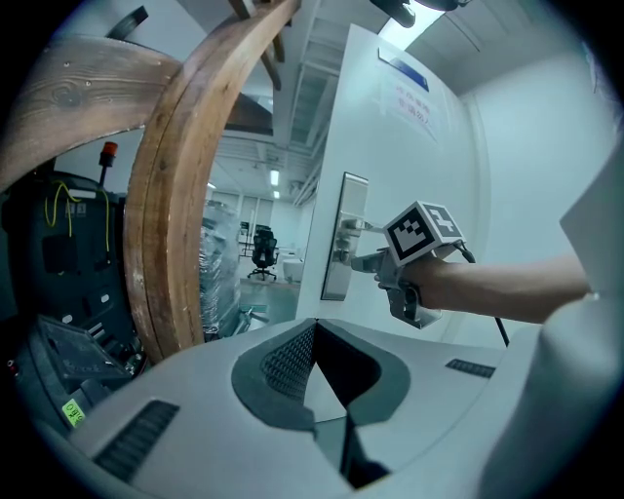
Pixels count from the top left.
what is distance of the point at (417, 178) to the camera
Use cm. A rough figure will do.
39 cm, roughly.

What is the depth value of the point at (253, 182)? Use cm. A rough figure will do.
It's 336 cm away.

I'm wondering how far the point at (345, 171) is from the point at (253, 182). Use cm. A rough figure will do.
I get 373 cm.

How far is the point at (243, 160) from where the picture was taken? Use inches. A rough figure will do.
108 in, roughly.

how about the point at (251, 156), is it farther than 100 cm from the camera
yes

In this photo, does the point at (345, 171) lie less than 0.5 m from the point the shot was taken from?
yes

